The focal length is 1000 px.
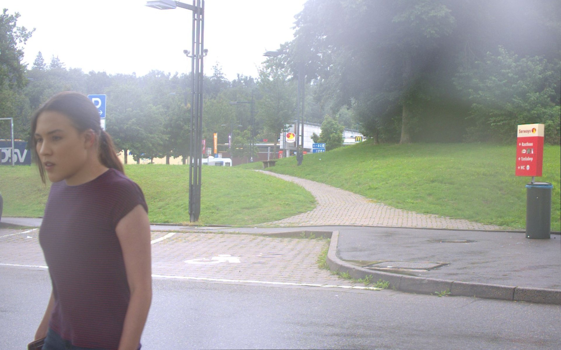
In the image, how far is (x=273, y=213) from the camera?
23942 millimetres

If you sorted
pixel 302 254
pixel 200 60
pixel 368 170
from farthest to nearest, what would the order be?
pixel 368 170, pixel 200 60, pixel 302 254

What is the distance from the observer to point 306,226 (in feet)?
70.2

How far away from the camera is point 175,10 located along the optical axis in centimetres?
2235

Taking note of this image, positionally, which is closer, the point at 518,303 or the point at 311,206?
the point at 518,303

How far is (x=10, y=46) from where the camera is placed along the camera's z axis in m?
53.4

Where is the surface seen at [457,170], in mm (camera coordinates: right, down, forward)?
(5464, -34, 30588)

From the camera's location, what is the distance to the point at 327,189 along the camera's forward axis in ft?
104

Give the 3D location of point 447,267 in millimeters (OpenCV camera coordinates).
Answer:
(2188, 1244, 12981)

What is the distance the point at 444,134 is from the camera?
50.3 metres

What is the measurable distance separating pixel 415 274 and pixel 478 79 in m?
31.4

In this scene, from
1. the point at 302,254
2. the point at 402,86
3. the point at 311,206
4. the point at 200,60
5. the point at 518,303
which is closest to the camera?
the point at 518,303

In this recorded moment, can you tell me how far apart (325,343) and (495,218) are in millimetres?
13639

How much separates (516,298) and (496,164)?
70.5ft

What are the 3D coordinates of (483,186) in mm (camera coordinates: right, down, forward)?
(5807, 430, 28340)

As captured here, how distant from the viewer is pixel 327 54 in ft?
155

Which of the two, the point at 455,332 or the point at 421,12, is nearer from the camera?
the point at 455,332

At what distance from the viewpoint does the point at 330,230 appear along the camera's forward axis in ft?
62.2

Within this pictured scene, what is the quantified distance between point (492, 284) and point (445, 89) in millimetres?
35827

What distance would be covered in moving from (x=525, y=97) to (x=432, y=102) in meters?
6.49

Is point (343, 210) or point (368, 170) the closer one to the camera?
point (343, 210)

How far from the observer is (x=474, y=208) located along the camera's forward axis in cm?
2570

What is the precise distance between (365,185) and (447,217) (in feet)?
32.6
